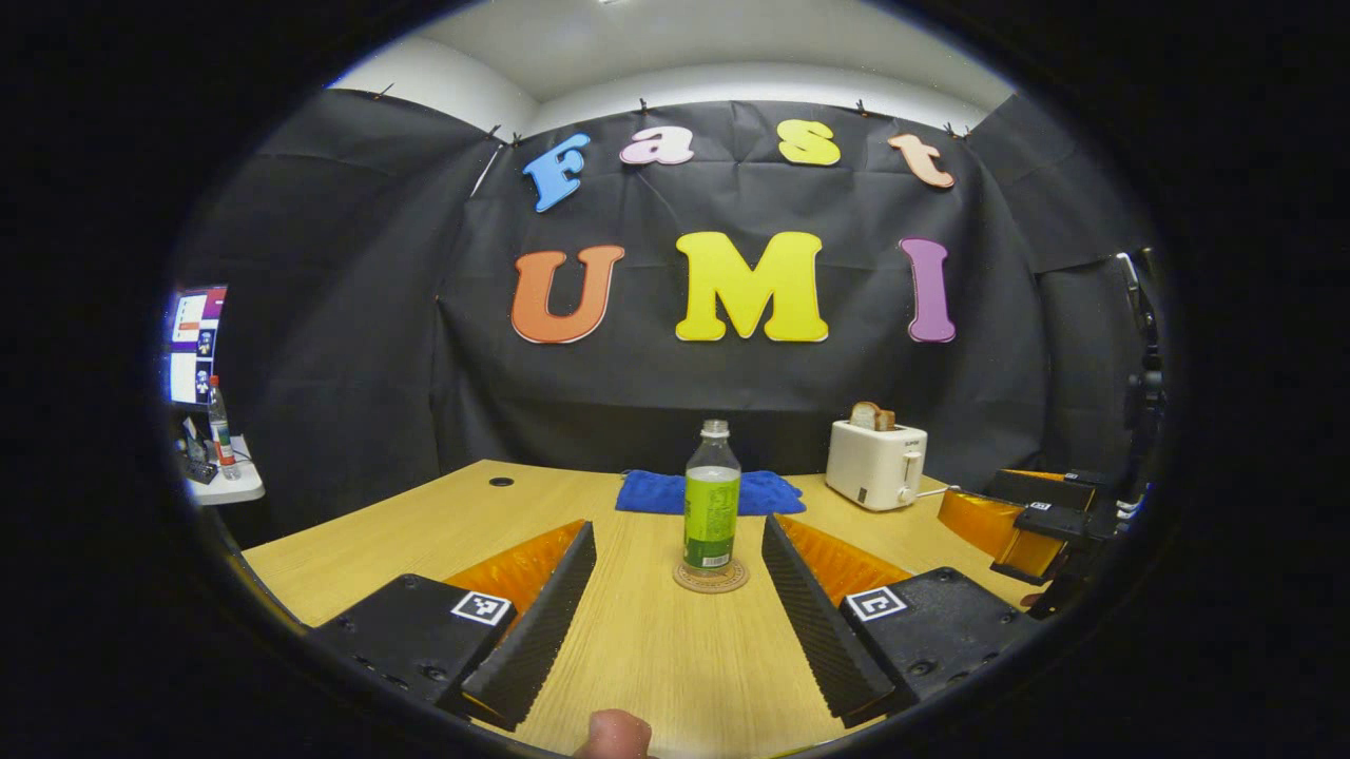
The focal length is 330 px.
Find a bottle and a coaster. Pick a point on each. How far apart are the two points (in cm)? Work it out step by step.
Bottle: pixel (714, 467), depth ≈ 31.9 cm
Coaster: pixel (719, 583), depth ≈ 29.9 cm
Gap in the image plane ≈ 15.2 cm
Depth gap = 31.9 − 29.9 = 2.0 cm
Straight-line distance = √(gap in the image plane² + depth gap²) = √(15.2² + 2.0²) = 15.3 cm
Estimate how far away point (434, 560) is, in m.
0.266
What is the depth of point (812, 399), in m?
0.656
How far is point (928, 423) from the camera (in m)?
0.636
